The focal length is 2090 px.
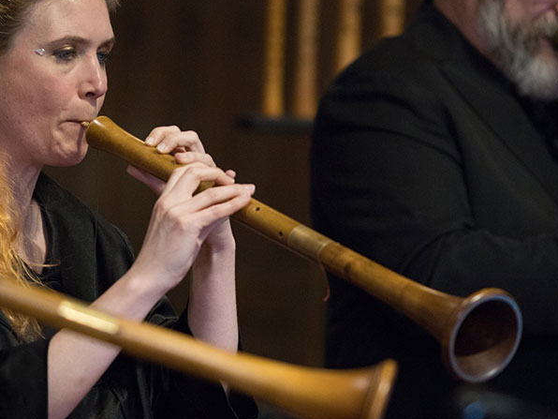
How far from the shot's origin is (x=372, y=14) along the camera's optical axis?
351 inches

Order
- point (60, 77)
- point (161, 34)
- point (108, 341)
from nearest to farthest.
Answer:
point (108, 341)
point (60, 77)
point (161, 34)

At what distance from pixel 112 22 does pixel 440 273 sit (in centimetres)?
430

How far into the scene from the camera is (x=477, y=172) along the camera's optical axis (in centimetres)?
492

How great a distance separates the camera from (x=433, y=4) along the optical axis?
5613 mm

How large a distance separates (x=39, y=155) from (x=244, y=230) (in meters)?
4.83

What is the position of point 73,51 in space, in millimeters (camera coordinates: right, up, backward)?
(-381, 293, -3862)

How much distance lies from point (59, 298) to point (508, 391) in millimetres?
2151

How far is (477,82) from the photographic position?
5.30 m

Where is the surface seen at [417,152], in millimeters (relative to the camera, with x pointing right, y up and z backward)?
(320, 133, -4842)

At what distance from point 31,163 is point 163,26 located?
4.94 m

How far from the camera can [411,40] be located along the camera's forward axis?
5.39 meters

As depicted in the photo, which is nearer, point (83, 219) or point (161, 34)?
point (83, 219)

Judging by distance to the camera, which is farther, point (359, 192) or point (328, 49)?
point (328, 49)

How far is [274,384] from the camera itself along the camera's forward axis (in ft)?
8.86

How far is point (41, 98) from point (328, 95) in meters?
1.55

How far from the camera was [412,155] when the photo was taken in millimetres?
4830

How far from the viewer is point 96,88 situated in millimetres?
3857

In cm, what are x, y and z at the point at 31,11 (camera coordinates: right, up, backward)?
(-45, 36, -383)

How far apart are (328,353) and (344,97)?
2.11 feet

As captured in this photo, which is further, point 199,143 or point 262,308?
point 262,308

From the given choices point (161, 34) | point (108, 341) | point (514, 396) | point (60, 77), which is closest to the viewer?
point (108, 341)

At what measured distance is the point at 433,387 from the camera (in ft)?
15.8
